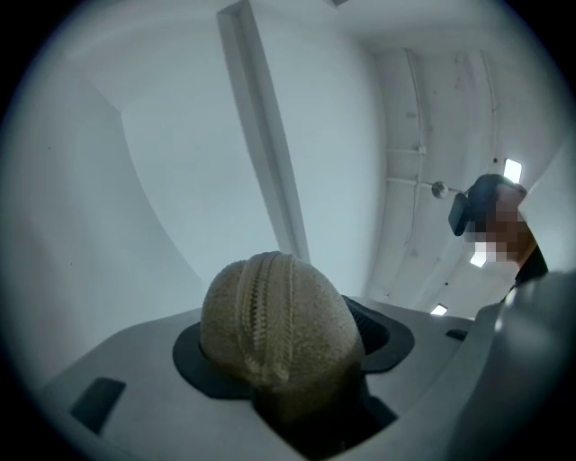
What depth does the camera see pixel (354,235) at? Give it in feet. 5.2
Give me the depth of pixel (402,245). Give it in feet. 6.6
What's the camera's distance to pixel (337,169)? Give it in feet. 3.4
Based on this photo, what's the distance between pixel (385,167) and pixel (412,296)? Give it in feet. 9.5
Of pixel (412,296) and pixel (308,250), is the latter farther from the camera? (yes/no) no
